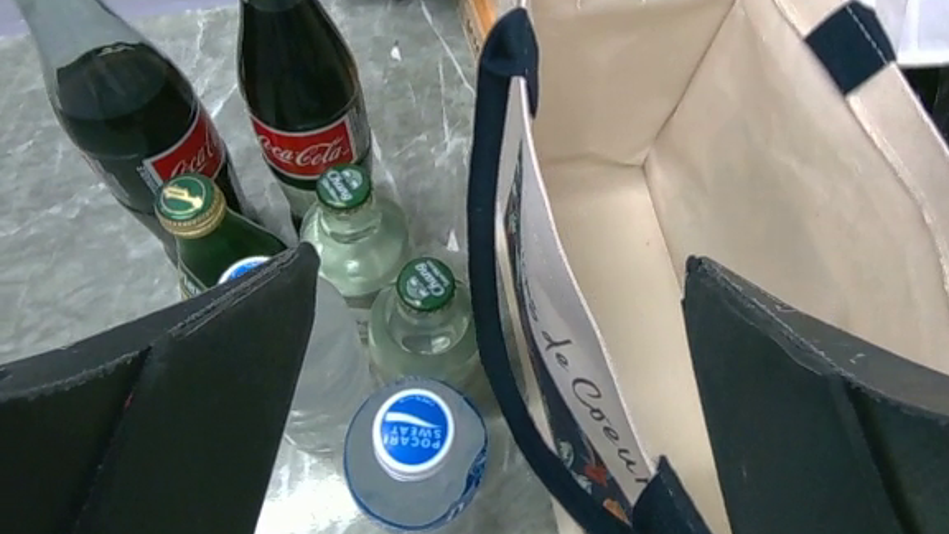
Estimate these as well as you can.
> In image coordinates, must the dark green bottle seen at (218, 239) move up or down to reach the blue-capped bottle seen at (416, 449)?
down
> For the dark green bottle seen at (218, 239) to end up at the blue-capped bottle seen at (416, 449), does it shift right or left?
right
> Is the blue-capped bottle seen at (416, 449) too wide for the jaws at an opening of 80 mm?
no
